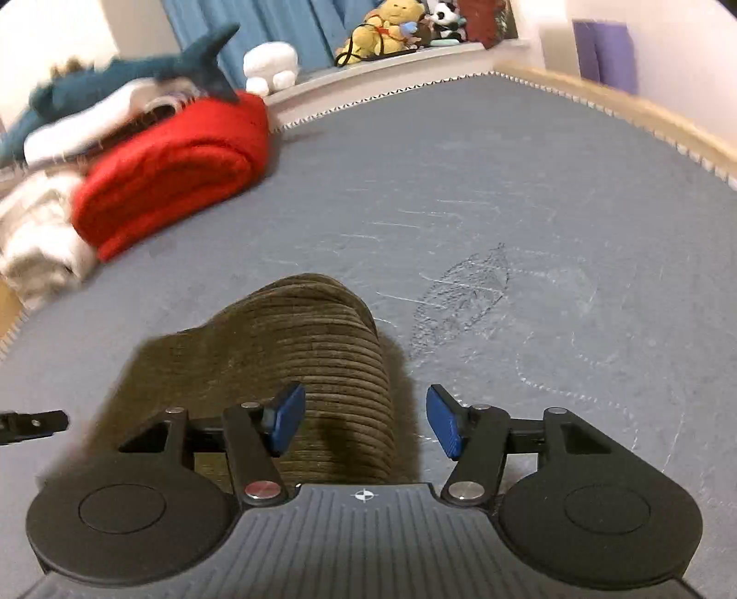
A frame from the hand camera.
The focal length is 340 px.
deeper of the spot at (497, 396) and the spot at (159, 198): the spot at (159, 198)
pixel of the folded red blanket: (176, 170)
pixel of the plush shark: (137, 69)
the spot at (461, 246) distance from viewpoint: 0.406 metres
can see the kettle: no
